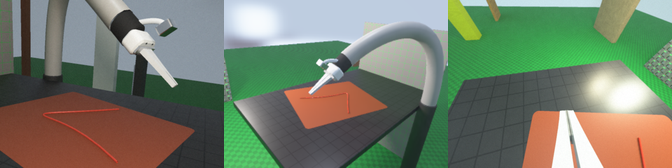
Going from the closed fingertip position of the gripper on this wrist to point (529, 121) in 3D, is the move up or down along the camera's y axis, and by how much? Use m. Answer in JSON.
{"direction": "down", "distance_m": 0.056}

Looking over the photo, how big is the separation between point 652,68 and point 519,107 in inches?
73.76

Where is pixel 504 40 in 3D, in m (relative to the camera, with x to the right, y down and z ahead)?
(-1.061, -0.827, 1.636)

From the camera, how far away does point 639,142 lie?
0.204 metres

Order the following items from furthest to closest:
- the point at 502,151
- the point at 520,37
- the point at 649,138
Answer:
1. the point at 520,37
2. the point at 649,138
3. the point at 502,151

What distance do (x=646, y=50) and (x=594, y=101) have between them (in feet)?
7.567

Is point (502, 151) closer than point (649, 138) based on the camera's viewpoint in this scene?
Yes

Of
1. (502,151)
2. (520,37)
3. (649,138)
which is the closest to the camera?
(502,151)

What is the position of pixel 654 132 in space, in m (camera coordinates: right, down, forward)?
(0.247, 0.125, 0.223)

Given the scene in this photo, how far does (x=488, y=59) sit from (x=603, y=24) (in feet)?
7.827

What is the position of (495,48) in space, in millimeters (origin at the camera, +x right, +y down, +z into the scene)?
(-1100, -603, 1465)

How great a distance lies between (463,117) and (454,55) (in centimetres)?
181.3

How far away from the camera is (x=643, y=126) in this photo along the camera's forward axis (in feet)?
0.755

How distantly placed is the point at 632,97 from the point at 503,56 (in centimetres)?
163.4

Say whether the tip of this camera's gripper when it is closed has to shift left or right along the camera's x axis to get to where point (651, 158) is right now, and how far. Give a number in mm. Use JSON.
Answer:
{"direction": "right", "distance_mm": 195}

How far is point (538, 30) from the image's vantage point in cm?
199.6

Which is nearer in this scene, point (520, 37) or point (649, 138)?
point (649, 138)

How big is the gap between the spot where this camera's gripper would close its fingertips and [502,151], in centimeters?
17.9

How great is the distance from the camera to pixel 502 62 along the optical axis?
4.182ft

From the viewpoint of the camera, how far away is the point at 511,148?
0.613ft

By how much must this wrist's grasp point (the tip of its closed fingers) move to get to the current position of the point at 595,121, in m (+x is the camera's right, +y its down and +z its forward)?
(0.087, 0.061, 0.111)

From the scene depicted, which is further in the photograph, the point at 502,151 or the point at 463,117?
the point at 463,117

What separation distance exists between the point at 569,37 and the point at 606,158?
2.032 metres

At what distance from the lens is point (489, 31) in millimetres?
1830

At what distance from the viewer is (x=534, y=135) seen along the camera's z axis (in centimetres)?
20.4

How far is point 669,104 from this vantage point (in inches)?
39.37

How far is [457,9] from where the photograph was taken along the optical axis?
126.0 centimetres
